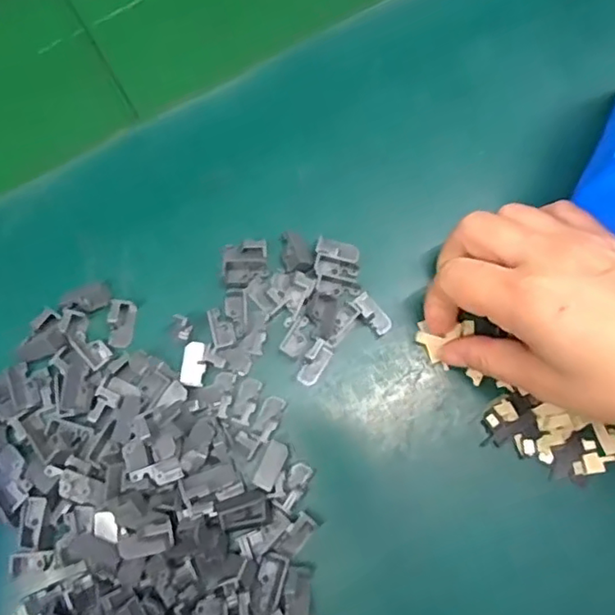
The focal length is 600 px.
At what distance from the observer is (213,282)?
0.300 m

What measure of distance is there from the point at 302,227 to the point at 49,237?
128 mm

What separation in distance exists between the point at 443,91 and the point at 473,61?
0.091ft

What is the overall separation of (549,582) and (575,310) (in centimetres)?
13.1

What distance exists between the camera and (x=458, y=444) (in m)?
0.282

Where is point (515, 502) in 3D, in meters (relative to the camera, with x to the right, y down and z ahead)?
(0.095, 0.089, 0.276)

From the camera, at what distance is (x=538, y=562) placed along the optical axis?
0.272m

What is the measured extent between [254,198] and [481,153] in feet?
0.405

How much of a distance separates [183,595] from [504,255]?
19.5 centimetres

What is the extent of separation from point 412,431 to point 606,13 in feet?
0.871

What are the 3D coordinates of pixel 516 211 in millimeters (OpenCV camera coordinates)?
(94, -43, 272)

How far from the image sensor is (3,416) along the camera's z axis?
10.81 inches

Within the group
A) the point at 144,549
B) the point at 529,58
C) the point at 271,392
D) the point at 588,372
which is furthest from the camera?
the point at 529,58

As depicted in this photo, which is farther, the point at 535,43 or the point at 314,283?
the point at 535,43

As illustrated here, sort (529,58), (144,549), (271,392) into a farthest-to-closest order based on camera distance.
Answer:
(529,58) → (271,392) → (144,549)

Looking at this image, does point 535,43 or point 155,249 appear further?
point 535,43

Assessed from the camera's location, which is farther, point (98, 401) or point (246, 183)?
point (246, 183)

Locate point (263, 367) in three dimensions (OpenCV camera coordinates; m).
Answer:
(-0.021, 0.029, 0.286)

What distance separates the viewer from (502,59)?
340 mm

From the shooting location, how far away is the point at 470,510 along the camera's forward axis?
278mm

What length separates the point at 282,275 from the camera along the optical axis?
295mm

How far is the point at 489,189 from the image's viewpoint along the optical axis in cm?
31.7

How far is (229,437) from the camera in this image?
271 mm
